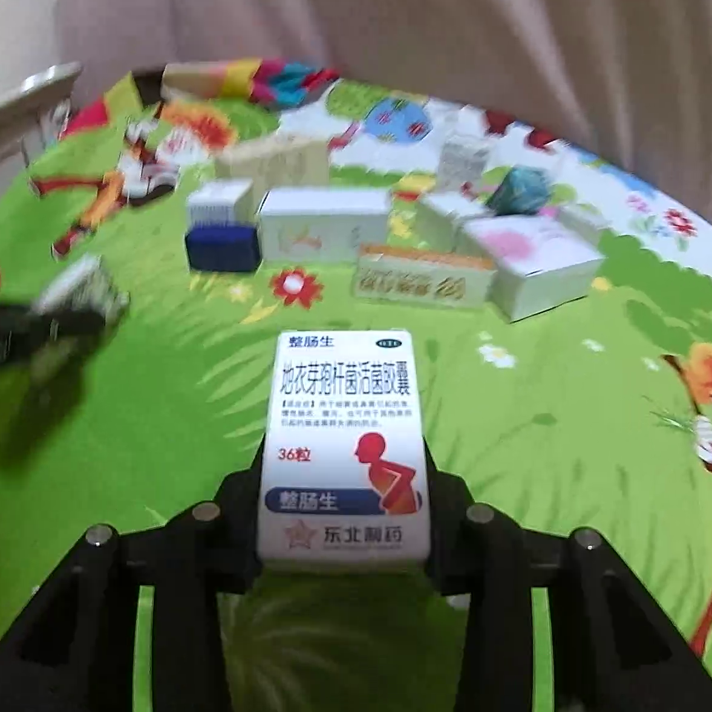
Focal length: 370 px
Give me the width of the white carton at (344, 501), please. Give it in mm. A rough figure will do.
around 41 millimeters
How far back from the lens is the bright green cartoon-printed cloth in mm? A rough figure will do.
around 163 millimeters
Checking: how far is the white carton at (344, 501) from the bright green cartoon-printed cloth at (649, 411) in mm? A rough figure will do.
around 197 millimeters
